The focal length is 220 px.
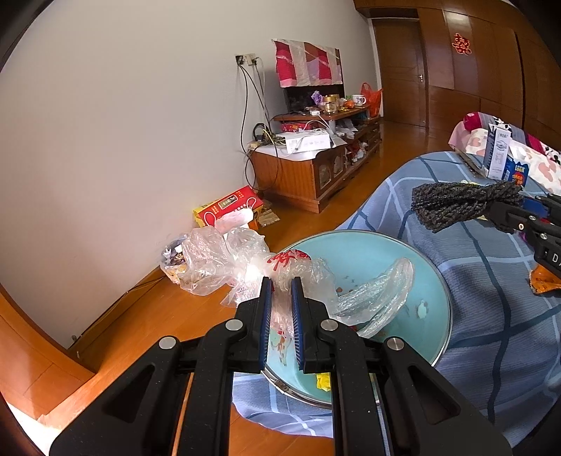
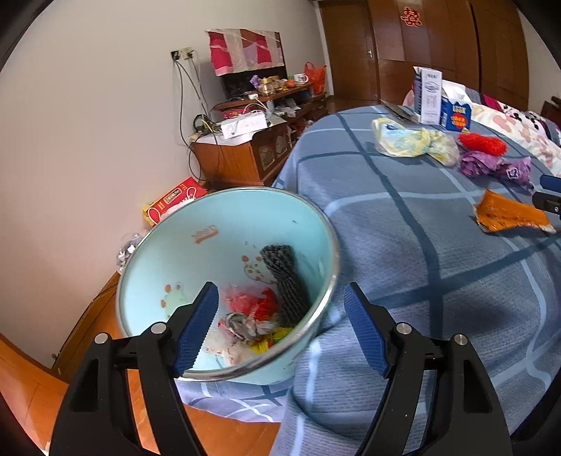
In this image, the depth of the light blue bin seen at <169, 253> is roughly 10.0 in.
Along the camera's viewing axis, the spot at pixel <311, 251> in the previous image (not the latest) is 11.4 in out.
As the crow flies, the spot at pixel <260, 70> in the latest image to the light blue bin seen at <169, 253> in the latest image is 68.3 in.
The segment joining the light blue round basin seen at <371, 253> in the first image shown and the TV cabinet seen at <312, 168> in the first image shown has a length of 37.5 in.
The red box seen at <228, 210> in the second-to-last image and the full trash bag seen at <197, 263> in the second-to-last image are 39.0 in apart.
